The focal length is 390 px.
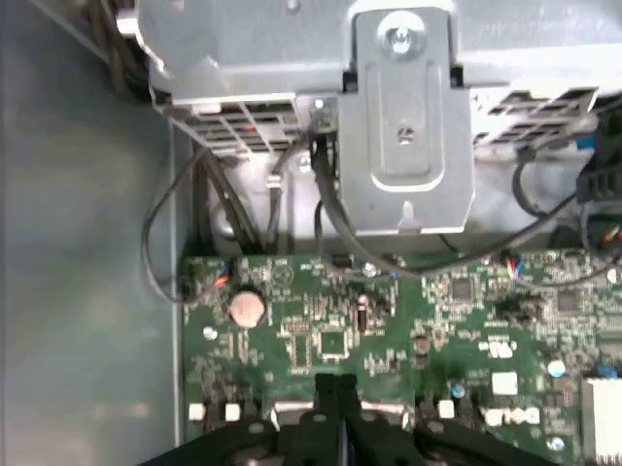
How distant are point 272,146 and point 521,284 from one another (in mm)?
161

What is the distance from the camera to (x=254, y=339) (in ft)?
0.741

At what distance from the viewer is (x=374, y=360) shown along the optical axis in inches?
8.68

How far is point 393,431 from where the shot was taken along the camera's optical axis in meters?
0.099

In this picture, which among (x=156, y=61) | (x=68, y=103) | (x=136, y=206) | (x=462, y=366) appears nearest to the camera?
(x=156, y=61)

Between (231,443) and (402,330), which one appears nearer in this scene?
(231,443)

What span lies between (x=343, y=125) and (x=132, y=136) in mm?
105

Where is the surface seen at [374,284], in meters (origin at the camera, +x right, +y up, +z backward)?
(0.038, -0.027, -0.222)

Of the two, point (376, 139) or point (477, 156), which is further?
point (477, 156)

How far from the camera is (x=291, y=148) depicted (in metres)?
0.217

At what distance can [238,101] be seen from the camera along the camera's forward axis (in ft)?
0.499

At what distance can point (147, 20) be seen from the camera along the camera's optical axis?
91mm

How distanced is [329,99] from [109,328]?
0.427 feet

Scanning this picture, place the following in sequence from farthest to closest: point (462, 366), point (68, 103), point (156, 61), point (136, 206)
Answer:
point (462, 366) > point (136, 206) > point (68, 103) > point (156, 61)

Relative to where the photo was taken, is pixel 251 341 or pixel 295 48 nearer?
pixel 295 48

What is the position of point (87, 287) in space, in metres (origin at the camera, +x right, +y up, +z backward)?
(-0.085, -0.019, -0.147)

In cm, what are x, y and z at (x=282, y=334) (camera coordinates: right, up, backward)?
(-1.5, -5.7, -22.5)

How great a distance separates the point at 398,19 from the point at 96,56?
0.121 meters

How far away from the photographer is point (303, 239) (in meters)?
0.239

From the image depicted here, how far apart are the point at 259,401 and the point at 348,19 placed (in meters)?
0.200

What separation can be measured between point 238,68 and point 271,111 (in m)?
0.024

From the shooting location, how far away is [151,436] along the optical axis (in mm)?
193

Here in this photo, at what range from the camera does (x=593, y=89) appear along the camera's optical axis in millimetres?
146
